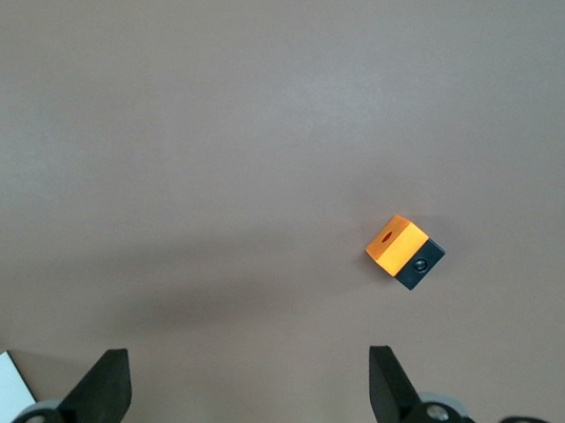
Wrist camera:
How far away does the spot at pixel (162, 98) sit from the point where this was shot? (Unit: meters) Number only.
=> 0.592
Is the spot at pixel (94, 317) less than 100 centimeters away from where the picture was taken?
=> yes
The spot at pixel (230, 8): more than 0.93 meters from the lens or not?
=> no
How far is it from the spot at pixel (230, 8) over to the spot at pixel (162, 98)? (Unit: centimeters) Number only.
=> 16.1
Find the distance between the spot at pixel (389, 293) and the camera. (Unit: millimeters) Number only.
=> 630
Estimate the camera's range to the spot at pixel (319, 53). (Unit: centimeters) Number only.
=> 58.3
